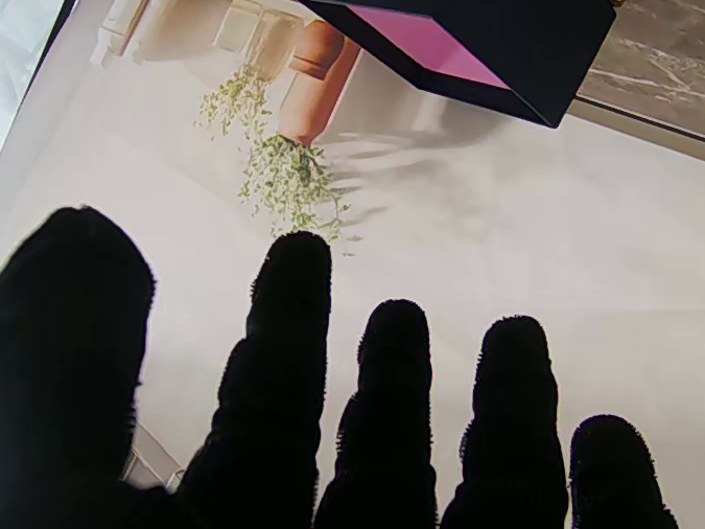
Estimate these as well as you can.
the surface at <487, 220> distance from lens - 24.9 in
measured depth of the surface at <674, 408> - 20.6 in
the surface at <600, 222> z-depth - 22.6 in
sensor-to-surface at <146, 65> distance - 37.4 in
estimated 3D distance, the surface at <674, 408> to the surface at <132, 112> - 34.7 in
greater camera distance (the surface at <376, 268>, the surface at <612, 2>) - The surface at <376, 268>
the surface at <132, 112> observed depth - 37.5 in
